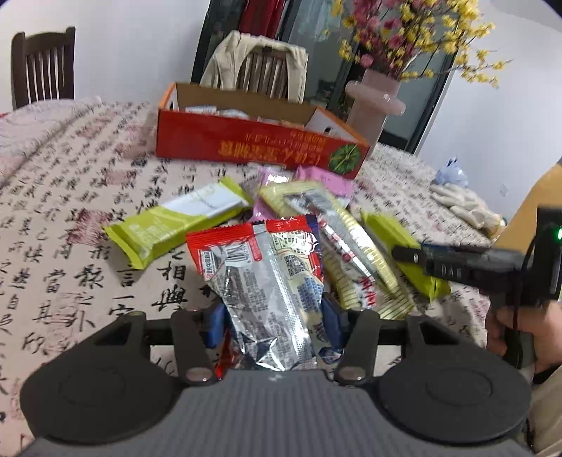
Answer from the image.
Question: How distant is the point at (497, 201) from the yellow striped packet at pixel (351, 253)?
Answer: 273.9 cm

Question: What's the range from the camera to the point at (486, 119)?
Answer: 179.7 cm

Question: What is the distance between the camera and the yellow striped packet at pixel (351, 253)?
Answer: 21.2 cm

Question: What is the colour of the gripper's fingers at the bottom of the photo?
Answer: Black

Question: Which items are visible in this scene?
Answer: Shiny packets, an open box, a vase of flowers, chairs, a patterned tablecloth, a black gripper and a hand

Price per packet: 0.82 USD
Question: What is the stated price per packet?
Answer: The stated price per packet is 0.82 USD.

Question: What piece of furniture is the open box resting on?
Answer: The open box is resting on a table covered with a patterned cloth.

